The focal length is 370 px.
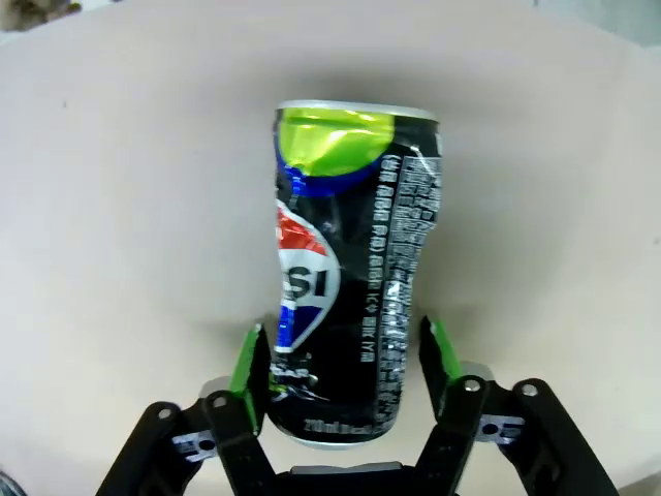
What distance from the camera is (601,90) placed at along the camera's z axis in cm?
12.2

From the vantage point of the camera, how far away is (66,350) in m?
0.17

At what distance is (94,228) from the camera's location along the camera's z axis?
15.0 cm

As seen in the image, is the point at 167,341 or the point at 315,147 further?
the point at 167,341

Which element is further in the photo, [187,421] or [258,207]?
[258,207]

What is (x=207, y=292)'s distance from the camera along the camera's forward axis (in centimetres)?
15.5

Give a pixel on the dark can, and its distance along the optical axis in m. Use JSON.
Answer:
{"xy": [346, 273], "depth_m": 0.102}

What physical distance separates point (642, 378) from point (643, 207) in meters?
0.11

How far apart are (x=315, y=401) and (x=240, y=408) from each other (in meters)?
0.03

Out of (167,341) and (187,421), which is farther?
(167,341)

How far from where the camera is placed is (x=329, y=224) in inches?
3.88

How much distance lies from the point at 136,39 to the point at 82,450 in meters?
0.25

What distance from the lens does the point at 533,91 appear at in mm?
125

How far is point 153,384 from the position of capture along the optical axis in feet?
0.56

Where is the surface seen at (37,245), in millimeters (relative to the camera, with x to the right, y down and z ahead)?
(-153, -5, 155)

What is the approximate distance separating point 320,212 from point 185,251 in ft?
0.26

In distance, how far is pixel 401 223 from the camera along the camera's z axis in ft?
0.32

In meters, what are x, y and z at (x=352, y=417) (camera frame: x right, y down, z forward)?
(0.007, 0.053, 0.115)
